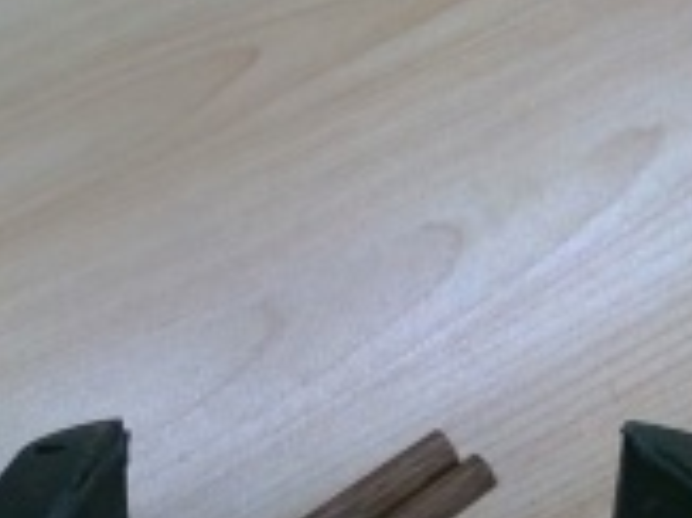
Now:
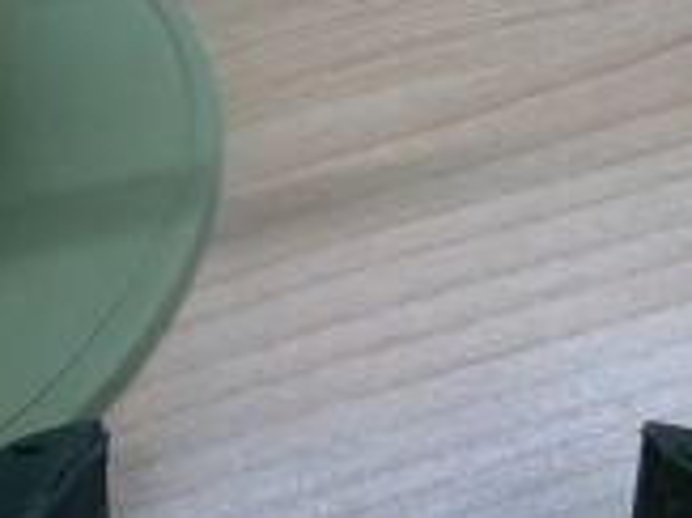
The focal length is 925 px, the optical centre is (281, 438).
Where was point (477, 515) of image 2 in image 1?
out of view
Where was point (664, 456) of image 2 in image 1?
on the gripper
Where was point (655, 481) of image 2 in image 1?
on the gripper
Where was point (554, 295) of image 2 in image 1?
out of view
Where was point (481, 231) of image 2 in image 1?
out of view
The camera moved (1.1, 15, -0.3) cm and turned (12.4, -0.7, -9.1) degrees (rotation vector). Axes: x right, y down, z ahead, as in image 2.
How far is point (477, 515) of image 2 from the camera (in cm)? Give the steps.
In image 1: out of view, so can't triangulate
Depth by eye ≈ 11.3 cm
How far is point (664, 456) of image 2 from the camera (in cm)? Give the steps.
In image 1: it moves with the camera, so can't triangulate
Depth by eye ≈ 8.4 cm
